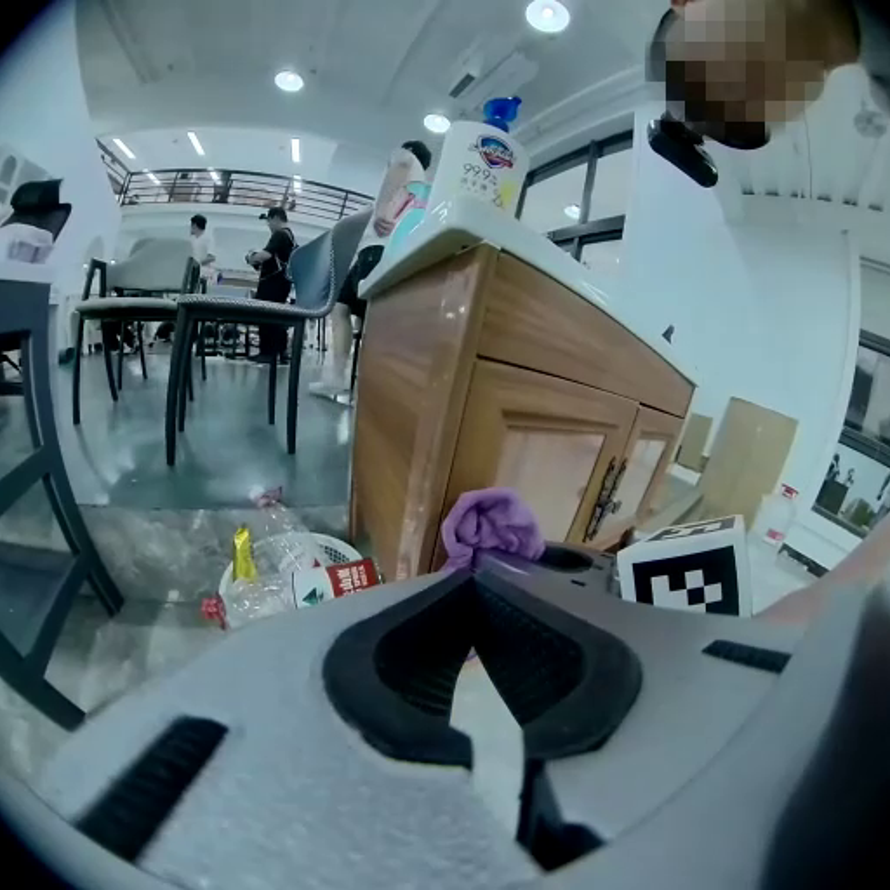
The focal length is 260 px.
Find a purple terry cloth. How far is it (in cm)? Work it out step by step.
Position in the image: (491, 517)
Opposite edges: (443, 532), (536, 520)
Span in pixels = √((536 − 443)² + (532 − 520)²) = 94 px
Actual span ≈ 7.6 cm
Distance from the camera = focal length × actual span ÷ span in pixels = 260 × 7.6 ÷ 94 = 21.0 cm
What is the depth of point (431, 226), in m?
0.148
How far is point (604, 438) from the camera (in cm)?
31.3
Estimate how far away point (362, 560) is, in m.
0.383
